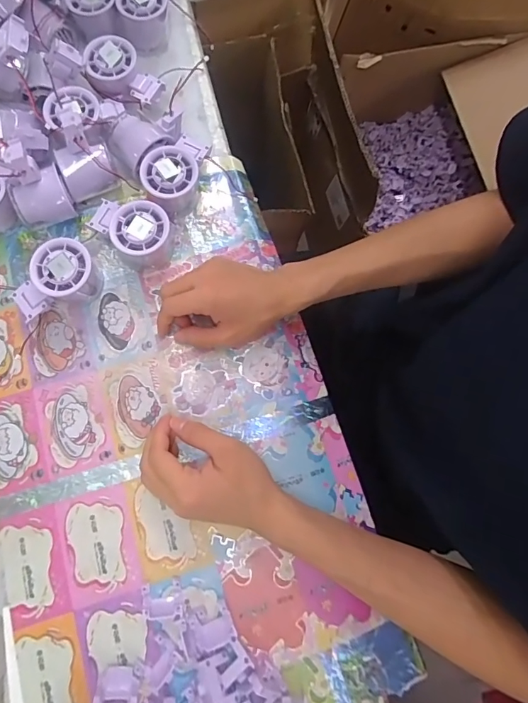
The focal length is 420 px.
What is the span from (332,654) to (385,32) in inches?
44.45

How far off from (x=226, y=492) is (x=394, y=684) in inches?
9.18

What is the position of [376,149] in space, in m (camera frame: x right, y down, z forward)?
(0.290, -0.546, 1.113)

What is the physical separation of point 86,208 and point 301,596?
44.2cm

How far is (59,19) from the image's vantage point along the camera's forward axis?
0.413 metres

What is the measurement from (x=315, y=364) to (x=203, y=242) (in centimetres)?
17.9

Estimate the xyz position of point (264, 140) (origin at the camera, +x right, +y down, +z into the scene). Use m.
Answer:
(-0.003, -0.363, 0.679)

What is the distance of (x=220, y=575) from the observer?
1.341 feet

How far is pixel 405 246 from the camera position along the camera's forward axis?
1.331ft

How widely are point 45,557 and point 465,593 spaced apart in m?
0.353

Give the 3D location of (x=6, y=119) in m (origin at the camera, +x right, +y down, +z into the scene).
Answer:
(-0.268, -0.243, 0.376)

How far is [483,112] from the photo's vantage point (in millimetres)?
928

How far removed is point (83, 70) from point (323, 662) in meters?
0.622

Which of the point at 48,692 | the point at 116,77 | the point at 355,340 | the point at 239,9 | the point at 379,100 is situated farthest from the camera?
the point at 379,100

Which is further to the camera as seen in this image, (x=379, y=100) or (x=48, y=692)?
(x=379, y=100)

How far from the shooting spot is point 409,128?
1.104 metres

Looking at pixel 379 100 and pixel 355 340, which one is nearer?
pixel 355 340

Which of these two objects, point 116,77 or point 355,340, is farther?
point 355,340

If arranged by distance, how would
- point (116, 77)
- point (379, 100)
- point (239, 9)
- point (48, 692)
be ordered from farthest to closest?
point (379, 100) > point (239, 9) > point (116, 77) > point (48, 692)

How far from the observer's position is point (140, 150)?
409mm

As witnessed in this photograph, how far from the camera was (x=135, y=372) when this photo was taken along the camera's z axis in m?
0.419

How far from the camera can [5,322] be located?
405 mm

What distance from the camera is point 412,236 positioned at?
407 millimetres
